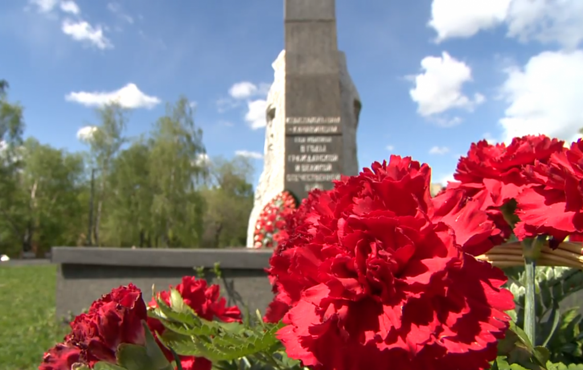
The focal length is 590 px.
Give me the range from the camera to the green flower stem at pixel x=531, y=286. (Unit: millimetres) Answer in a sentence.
The green flower stem at pixel x=531, y=286 has a depth from the camera of 258 mm.

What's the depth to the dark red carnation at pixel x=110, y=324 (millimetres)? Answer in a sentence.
Measured from the camera, the dark red carnation at pixel x=110, y=324 is 248 mm away.

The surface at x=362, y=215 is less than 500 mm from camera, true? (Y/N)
Y

